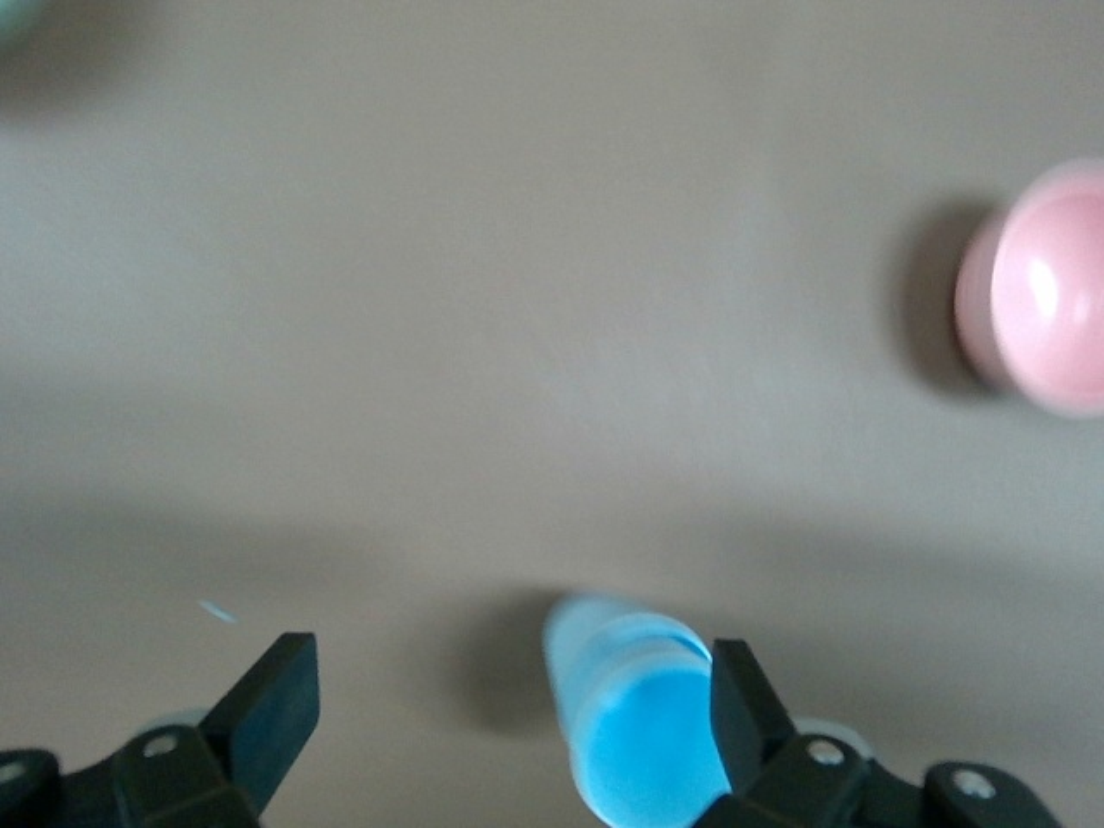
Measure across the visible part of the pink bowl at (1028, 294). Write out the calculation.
Physical size ≈ 12.3 cm
Opposite edges: (1029, 188), (1029, 397)
Apparent size = 397 - 188 = 209 px
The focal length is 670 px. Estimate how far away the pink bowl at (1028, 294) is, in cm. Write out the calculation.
Distance = focal length × physical size / apparent size = 670 × 12.3 / 209 = 39.4 cm
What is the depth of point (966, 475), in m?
0.438
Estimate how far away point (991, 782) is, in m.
0.094
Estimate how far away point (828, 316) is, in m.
0.409
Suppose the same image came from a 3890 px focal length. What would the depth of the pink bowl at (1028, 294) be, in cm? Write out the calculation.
Distance = focal length × physical size / apparent size = 3890 × 12.3 / 209 = 228.9 cm
